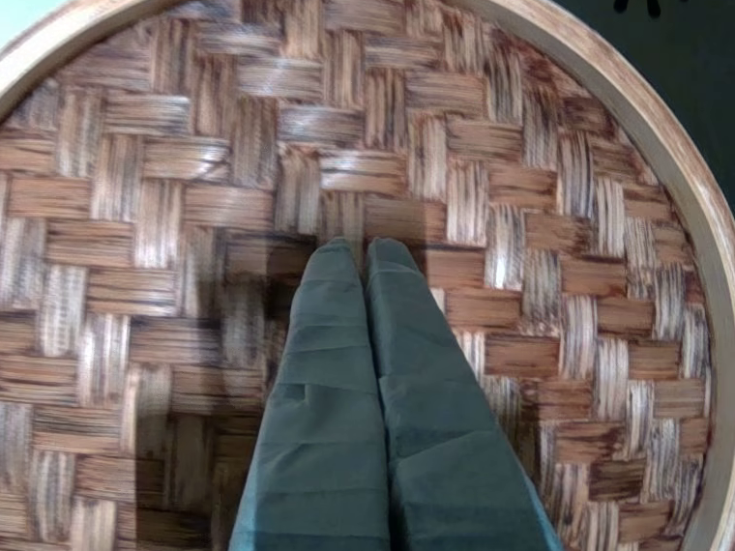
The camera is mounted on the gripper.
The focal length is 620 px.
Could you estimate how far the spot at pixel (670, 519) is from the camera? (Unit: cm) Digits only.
19.5
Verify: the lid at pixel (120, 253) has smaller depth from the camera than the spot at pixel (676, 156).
Yes
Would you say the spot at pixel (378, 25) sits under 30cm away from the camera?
Yes
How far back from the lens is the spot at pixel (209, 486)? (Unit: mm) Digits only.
160
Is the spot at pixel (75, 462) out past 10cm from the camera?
Yes
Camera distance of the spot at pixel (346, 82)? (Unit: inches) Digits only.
6.7
